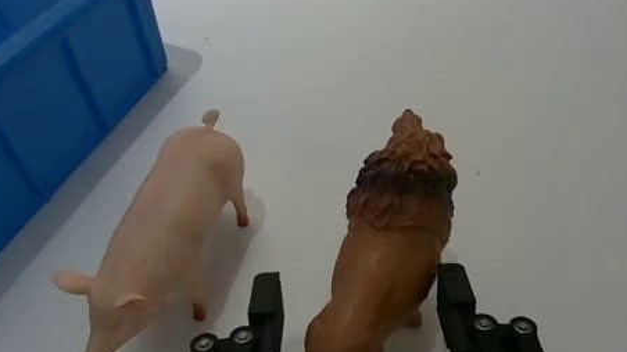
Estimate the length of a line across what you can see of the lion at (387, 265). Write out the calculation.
Physical span: about 3.0 cm
Opposite edges: (339, 250), (433, 279)
Span in pixels = sqrt((433 - 339)^2 + (279 - 250)^2) = 98 px
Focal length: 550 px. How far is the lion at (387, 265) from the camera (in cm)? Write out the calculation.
Distance from the camera = focal length * physical span / span in pixels = 550 * 3.0 / 98 = 16.8 cm
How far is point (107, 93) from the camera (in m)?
0.26
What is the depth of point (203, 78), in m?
0.31
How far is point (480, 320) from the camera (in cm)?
14.9
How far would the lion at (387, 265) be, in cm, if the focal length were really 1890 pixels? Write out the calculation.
Distance from the camera = focal length * physical span / span in pixels = 1890 * 3.0 / 98 = 57.9 cm
